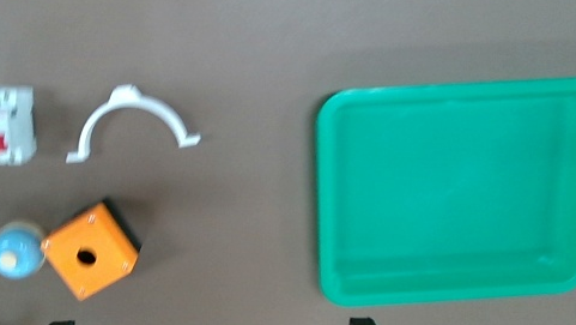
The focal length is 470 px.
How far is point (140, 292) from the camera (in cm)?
58.5
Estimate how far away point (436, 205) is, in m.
0.566
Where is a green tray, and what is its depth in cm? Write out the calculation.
Location: (460, 192)
Endpoints: (461, 84), (471, 298)
Apparent size = √((471 − 461)² + (298 − 84)²) = 214 px
Physical size ≈ 26.1 cm
Depth = focal length × physical size / apparent size = 470 × 26.1 / 214 = 57.3 cm
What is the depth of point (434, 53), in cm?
52.2
